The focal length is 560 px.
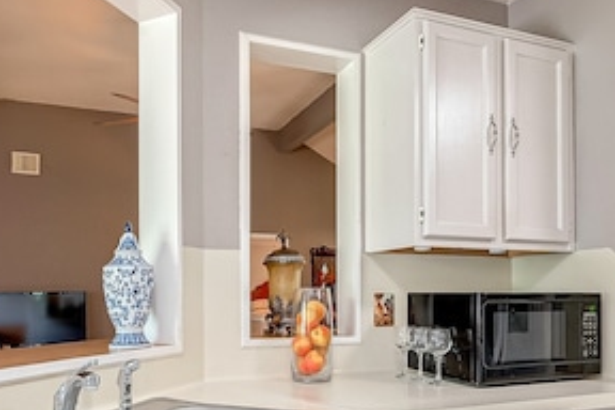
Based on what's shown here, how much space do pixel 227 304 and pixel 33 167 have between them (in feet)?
11.7

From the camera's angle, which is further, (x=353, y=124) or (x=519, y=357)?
(x=353, y=124)

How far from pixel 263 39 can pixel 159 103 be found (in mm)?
509

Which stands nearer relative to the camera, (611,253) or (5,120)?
(611,253)

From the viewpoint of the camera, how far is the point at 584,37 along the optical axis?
220 cm

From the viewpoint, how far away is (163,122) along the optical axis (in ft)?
6.07

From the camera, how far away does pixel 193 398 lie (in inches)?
59.5

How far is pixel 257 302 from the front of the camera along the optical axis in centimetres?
256

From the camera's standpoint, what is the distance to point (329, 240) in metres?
5.88

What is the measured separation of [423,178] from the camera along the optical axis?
1935 millimetres

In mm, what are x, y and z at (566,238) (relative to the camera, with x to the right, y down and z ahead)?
(929, 134, 2098)

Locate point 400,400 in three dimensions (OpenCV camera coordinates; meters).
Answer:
(0.25, 0.54, 1.51)

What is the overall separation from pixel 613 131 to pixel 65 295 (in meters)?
4.04

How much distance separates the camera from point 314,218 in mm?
5890

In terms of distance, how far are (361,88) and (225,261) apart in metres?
0.88

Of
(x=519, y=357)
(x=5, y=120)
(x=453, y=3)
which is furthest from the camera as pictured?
(x=5, y=120)

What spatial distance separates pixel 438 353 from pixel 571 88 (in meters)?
1.11

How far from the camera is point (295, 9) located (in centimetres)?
224

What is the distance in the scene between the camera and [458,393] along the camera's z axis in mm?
1615

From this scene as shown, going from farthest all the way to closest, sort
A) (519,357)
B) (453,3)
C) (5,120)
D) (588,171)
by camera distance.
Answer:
(5,120) > (453,3) > (588,171) > (519,357)

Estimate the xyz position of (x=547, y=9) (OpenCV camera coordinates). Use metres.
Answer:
(0.92, -0.73, 2.38)

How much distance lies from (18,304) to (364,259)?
11.1 feet
